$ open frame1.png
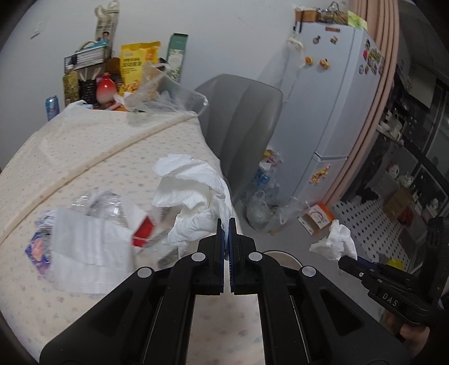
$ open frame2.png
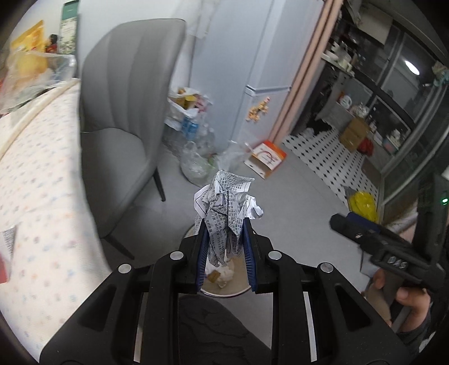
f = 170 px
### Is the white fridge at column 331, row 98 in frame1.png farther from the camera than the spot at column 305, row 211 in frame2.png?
No.

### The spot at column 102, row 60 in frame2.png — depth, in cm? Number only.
42.0

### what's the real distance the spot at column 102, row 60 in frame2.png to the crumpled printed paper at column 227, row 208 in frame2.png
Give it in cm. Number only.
73.9

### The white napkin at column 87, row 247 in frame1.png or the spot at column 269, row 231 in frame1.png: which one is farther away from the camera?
spot at column 269, row 231 in frame1.png

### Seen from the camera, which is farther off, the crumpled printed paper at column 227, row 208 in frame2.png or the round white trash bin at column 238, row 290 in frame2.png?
round white trash bin

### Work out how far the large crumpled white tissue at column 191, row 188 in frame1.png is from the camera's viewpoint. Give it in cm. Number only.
14.3

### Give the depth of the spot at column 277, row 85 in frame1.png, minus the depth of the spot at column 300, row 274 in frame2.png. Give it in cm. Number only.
101.1

